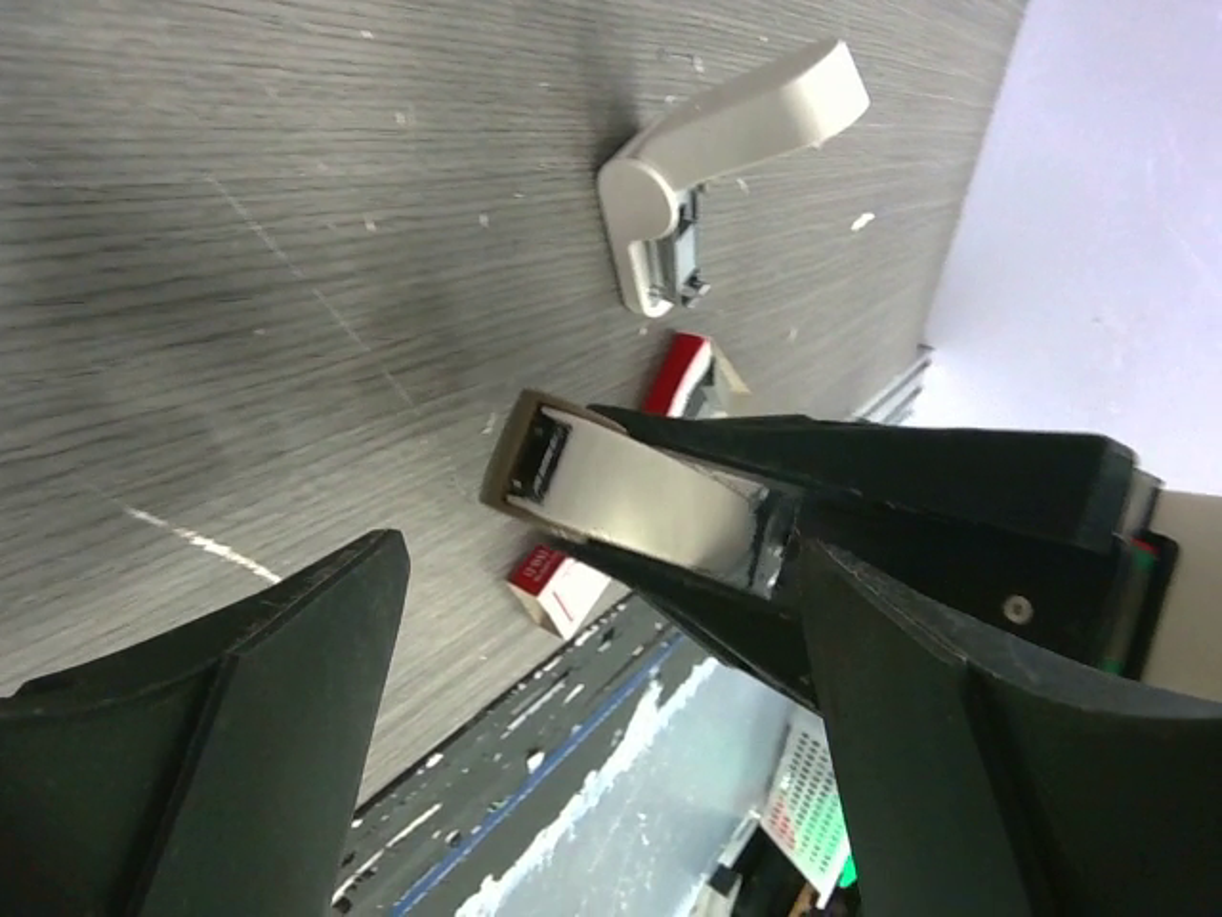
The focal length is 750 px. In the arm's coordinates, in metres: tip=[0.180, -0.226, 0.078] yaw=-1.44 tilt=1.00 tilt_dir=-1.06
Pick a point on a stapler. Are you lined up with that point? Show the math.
Stapler: pixel (787, 106)
Going straight down, the gripper lands at: (487, 496)
Offset right in the picture: about 0.076 m
Offset up in the picture: about 0.073 m
Picture right, in the arm's axes = (cos(yaw), sin(yaw)) = (cos(-1.44), sin(-1.44)) = (0.130, -0.991)
Picture up, in the arm's axes = (-sin(yaw), cos(yaw)) = (0.991, 0.130)
Move = offset right * picture right + offset up * picture up = 0.076 * (0.130, -0.991) + 0.073 * (0.991, 0.130) = (0.082, -0.066) m
Target = tip + move = (0.180, -0.226) + (0.082, -0.066) = (0.262, -0.292) m
Length of the move = sqrt(0.082^2 + (-0.066)^2) = 0.105 m
Lined up (within 0.02 m)? 0.105 >= 0.02, so no
